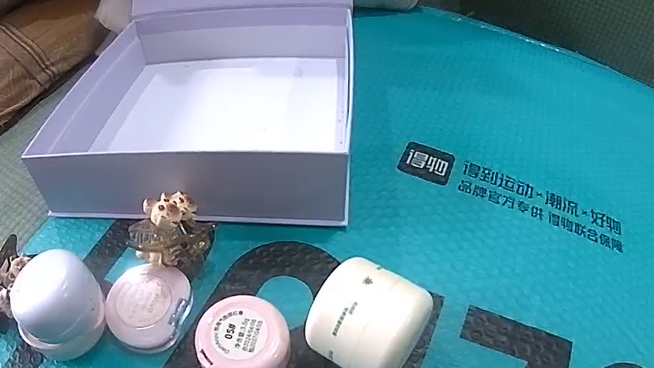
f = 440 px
Suppose someone exchanges the positions of the pink compact and the teal bubble mailer; where would the teal bubble mailer sit relative to the pink compact in the photo, left or right? left
Scanning the photo from the right edge inward, does the pink compact show up earlier than the cream jar? no
Would a stick that only spans the distance from the camera to the cream jar be long enough to touch the teal bubble mailer from the camera? no
